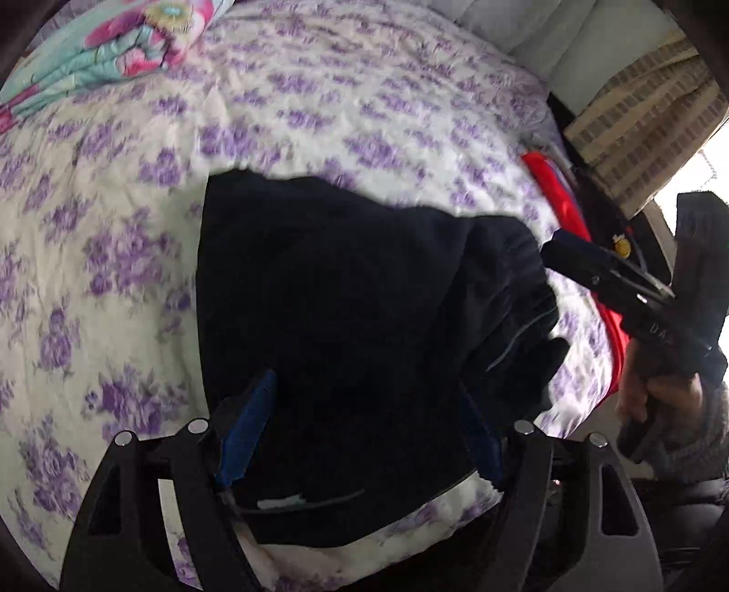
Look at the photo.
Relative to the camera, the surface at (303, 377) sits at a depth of 122 millimeters.
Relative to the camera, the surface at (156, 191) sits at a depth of 154 millimeters.
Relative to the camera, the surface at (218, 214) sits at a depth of 147 millimeters.
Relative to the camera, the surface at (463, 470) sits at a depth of 122 millimeters.
